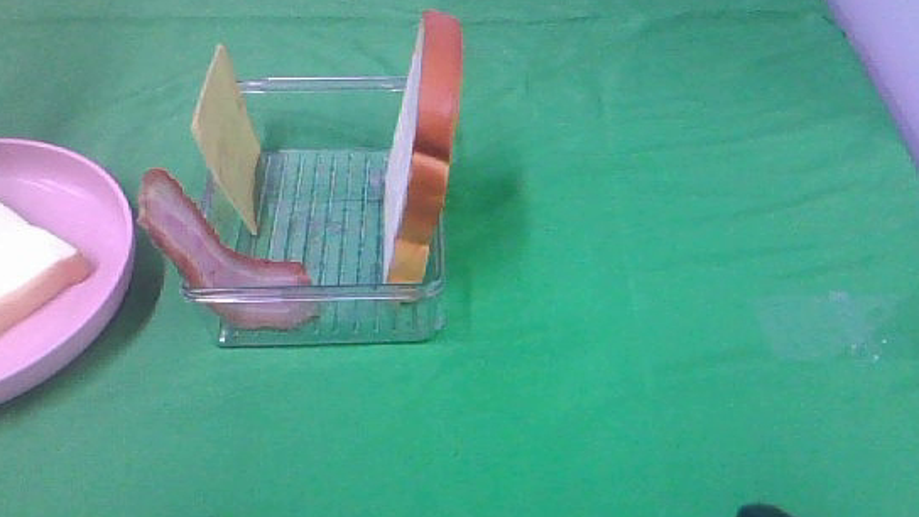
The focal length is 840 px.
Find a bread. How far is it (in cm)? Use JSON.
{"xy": [418, 164], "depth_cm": 41.2}
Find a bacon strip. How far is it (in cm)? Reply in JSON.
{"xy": [169, 215], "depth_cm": 41.9}
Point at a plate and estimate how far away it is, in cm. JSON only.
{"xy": [46, 181], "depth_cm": 52.5}
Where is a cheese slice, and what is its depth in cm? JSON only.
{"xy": [0, 266], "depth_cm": 46.4}
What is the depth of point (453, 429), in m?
0.43
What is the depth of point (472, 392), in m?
0.44
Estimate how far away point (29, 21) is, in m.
0.67
